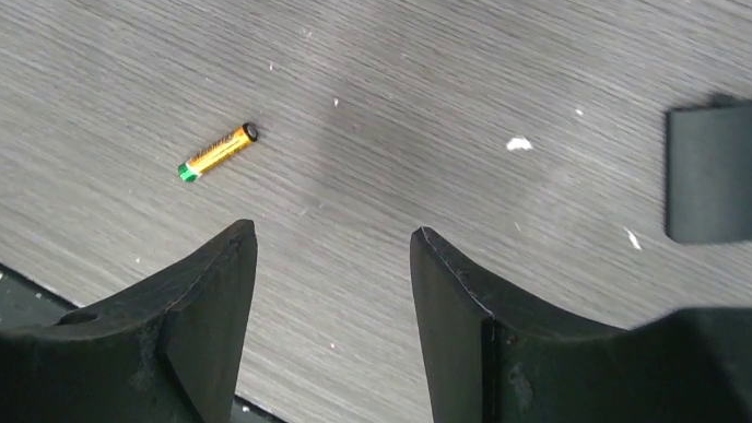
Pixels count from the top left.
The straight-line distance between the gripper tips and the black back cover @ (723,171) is 16 cm.
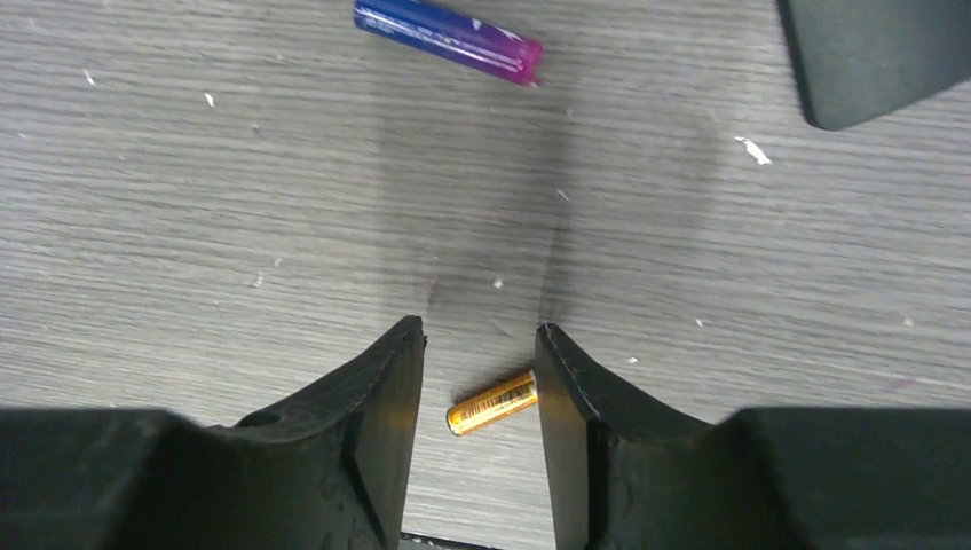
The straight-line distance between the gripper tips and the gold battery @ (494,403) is 3 cm.
